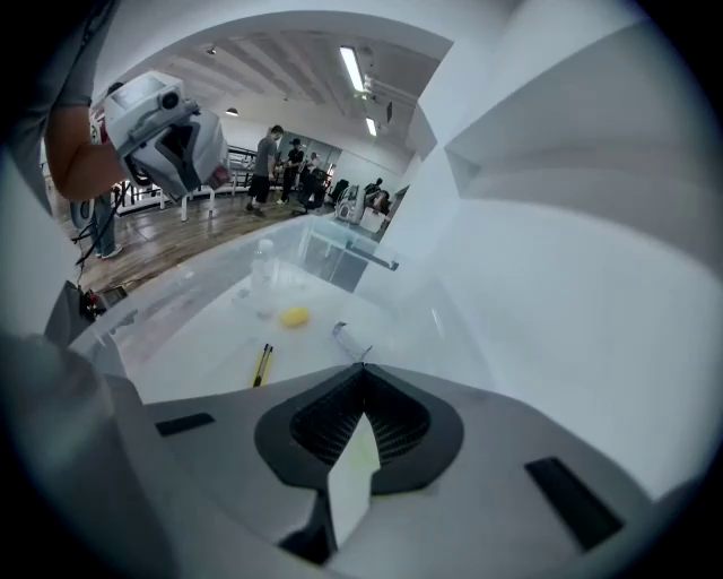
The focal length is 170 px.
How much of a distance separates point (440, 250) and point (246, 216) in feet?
10.79

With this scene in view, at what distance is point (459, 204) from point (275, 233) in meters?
0.68

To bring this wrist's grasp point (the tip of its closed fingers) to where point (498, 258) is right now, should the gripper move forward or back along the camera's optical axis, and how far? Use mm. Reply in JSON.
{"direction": "forward", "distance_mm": 199}

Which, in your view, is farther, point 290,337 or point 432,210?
point 432,210

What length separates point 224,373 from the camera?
0.951 ft

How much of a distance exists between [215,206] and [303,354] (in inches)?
145.65

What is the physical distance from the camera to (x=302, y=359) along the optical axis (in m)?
0.41

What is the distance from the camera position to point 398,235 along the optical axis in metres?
0.90

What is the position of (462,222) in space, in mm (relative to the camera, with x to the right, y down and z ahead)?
(343, -221, 529)

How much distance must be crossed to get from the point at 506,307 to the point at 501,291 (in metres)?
0.04

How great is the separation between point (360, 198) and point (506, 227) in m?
1.64

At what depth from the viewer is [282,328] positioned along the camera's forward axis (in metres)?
0.45

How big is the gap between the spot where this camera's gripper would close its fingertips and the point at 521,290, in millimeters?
298

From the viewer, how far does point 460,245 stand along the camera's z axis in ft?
1.59

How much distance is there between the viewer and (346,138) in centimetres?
424.0

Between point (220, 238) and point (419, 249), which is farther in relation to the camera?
point (220, 238)

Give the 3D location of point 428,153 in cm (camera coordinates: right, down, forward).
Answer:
(31.7, -64.9, 68.7)

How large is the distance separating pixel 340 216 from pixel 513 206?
1.64 meters

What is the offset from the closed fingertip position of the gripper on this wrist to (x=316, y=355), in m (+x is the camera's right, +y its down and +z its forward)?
(-0.119, 0.135, 0.325)

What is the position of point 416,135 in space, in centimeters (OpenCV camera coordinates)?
(27.1, -78.1, 69.8)

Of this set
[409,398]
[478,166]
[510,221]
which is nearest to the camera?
[409,398]

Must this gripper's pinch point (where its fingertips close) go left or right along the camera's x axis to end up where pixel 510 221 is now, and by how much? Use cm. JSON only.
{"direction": "right", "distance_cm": 33.5}

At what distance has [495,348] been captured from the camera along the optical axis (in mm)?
230

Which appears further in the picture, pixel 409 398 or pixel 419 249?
pixel 419 249

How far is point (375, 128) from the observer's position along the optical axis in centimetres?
376.2

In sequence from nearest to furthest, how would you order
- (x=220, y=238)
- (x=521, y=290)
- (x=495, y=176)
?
(x=521, y=290) < (x=495, y=176) < (x=220, y=238)

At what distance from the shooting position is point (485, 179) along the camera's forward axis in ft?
1.51
